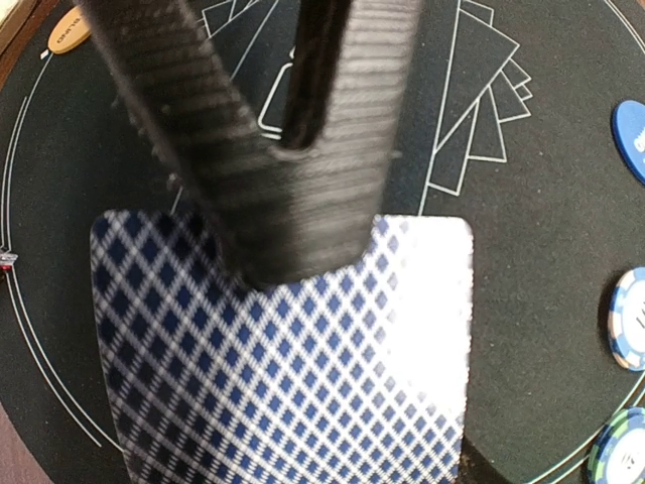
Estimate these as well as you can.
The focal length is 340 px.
**Question:** What's the depth of point (270, 43) in this frame, in meters?
**Answer:** Somewhere near 0.128 m.

**Question:** Which sits in front relative to the camera, point (521, 465) or point (271, 76)?
**Answer:** Point (521, 465) is closer.

**Question:** Which is more close to camera, point (579, 468) or point (39, 313)?
**Answer:** Point (579, 468) is closest.

**Question:** How far back from the lens is point (585, 167), in meters?
**Answer:** That's 0.113 m.

**Question:** Give me the range from the camera to point (544, 290). (in meters)
**Answer:** Close to 0.105 m.

